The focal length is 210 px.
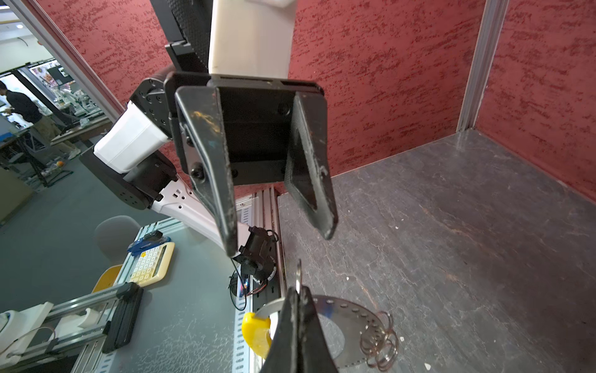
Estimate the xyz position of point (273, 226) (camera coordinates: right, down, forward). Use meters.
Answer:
(-0.069, 0.138, 0.680)

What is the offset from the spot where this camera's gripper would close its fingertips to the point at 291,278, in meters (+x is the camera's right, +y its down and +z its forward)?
(-0.007, 0.185, 0.446)

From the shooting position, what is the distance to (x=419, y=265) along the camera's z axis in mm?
473

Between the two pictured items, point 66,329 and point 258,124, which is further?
point 66,329

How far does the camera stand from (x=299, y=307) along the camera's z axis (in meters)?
0.08

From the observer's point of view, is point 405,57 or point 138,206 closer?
point 138,206

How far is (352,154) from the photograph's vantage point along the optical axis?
2.530ft

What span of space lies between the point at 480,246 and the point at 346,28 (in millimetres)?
576

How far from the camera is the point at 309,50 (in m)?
0.55

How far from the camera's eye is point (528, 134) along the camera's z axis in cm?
56.9

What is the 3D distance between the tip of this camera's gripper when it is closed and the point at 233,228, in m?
0.04

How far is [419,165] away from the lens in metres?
0.67

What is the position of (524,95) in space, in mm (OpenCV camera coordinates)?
(605, -211, 548)

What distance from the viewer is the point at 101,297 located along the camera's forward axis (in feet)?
2.13

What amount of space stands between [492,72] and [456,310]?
63.6 centimetres

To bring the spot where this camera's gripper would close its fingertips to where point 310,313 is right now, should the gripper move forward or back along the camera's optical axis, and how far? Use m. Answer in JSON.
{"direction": "back", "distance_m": 0.019}

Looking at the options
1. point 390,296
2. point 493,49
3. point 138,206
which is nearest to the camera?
point 138,206

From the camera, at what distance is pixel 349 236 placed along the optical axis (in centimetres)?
57.4

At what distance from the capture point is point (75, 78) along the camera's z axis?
495 millimetres

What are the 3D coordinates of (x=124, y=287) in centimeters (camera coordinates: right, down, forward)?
(-51.0, 29.8, 62.6)

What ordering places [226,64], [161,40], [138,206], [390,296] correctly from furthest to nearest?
[161,40]
[390,296]
[138,206]
[226,64]

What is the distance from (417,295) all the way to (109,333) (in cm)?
78.4

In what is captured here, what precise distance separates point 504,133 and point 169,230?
45.88 inches

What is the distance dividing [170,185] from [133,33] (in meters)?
0.35

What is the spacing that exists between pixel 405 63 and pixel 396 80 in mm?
46

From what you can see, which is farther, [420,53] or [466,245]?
[420,53]

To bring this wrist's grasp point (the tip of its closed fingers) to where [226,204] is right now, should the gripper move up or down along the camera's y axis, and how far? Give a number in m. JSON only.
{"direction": "up", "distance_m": 0.042}
